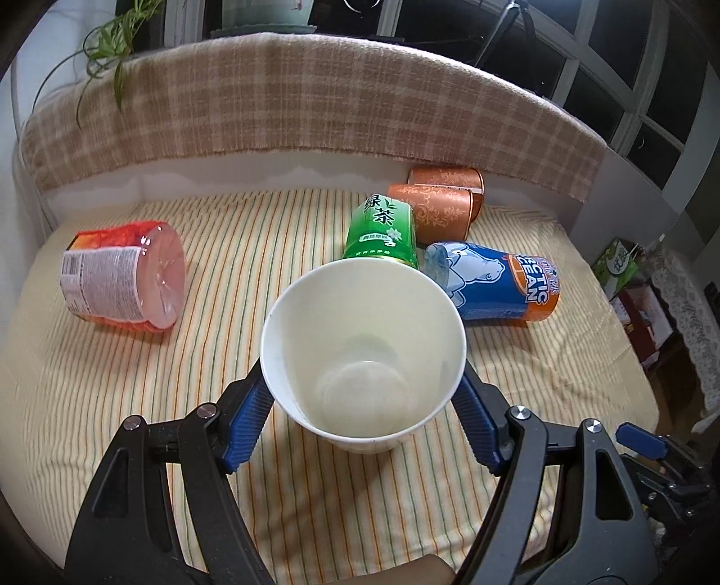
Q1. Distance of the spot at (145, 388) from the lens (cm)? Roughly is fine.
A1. Its depth is about 15 cm.

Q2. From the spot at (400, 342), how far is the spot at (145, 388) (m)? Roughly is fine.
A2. approx 0.19 m

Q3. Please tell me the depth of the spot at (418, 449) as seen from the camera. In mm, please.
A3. It's roughly 162 mm from the lens.

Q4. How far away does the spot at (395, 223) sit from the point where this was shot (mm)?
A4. Close to 221 mm.

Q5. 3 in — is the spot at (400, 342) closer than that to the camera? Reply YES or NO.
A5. NO

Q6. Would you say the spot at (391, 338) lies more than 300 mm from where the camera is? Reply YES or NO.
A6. NO

